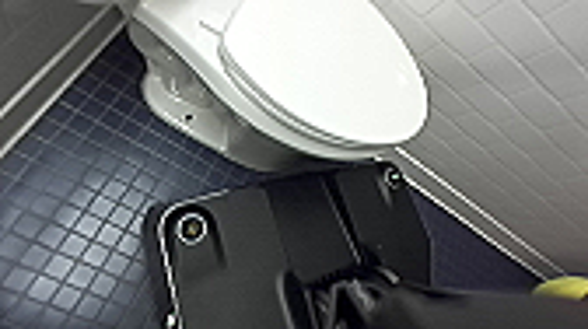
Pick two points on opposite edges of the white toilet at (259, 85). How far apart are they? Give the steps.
True size ≈ 71.1 cm
Endpoints: (145, 85), (421, 85)
Apparent size = 421 - 145 = 276 px
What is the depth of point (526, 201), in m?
1.155
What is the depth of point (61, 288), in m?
0.702
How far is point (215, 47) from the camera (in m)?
0.526
